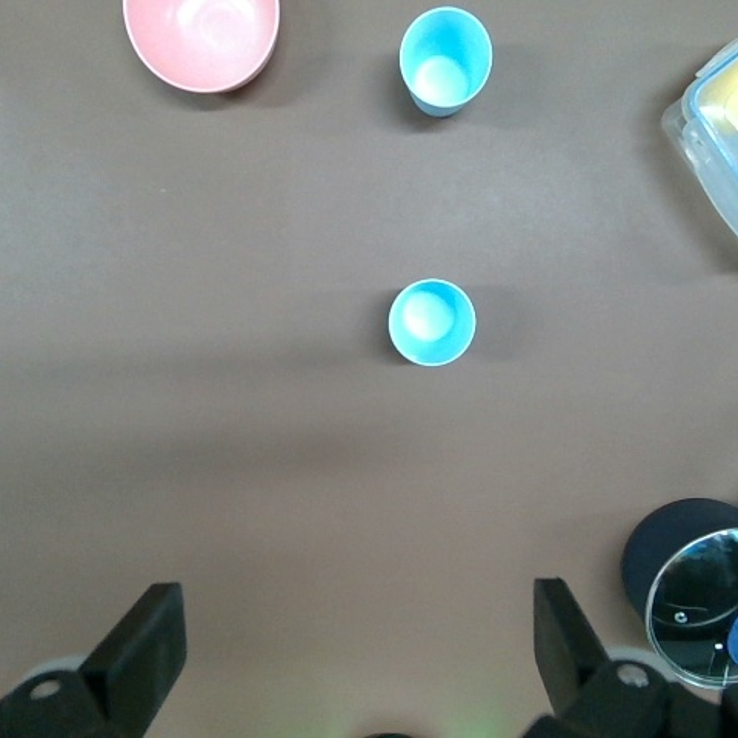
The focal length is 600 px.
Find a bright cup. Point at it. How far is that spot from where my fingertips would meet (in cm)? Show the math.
Where the fingertips would meet: pixel (361, 588), depth: about 16.4 cm
Bright cup: pixel (446, 46), depth: about 54.5 cm
Forward = object depth - fingertip depth = 54.5 - 16.4 = 38.1 cm
Right of the fingertips: about 5.3 cm
Down from the fingertips: about -35.9 cm
Distance = sqrt(forward^2 + right^2 + down^2) = sqrt(38.1^2 + 5.3^2 + (-35.9)^2) = 52.6 cm
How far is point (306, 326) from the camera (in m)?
0.612
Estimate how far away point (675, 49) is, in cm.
55.9
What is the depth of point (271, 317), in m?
0.610
